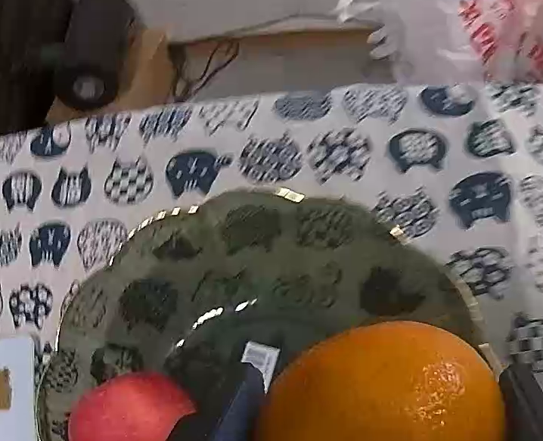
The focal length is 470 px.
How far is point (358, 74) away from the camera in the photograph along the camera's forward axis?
83.9cm

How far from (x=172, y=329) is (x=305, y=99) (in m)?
0.179

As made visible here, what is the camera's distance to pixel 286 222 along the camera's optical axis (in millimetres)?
273

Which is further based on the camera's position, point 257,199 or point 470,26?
point 470,26

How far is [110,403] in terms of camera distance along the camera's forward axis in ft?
0.657

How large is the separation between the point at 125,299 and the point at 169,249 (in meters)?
0.045

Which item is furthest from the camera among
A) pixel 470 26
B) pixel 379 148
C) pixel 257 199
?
pixel 470 26

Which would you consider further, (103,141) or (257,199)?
(103,141)

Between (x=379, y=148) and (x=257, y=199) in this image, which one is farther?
(x=379, y=148)

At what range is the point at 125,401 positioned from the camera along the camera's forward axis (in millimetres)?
202

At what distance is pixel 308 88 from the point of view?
847mm

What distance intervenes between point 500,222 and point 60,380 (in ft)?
0.930

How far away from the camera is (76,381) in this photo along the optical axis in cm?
27.4

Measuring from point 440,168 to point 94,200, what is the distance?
0.813 feet

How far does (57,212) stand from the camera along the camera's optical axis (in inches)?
13.26

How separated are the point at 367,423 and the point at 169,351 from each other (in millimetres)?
217

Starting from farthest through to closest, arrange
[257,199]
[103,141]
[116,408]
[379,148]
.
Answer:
[103,141], [379,148], [257,199], [116,408]

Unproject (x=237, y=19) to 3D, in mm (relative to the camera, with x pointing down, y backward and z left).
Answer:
(-395, -859, 83)

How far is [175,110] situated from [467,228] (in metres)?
0.224

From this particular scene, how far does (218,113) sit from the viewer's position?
0.327 m

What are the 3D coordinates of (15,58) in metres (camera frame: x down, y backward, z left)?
(-0.276, -0.679, 0.455)

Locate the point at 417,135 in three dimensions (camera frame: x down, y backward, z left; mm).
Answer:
(-58, -295, -95)

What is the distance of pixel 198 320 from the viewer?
28.4 centimetres
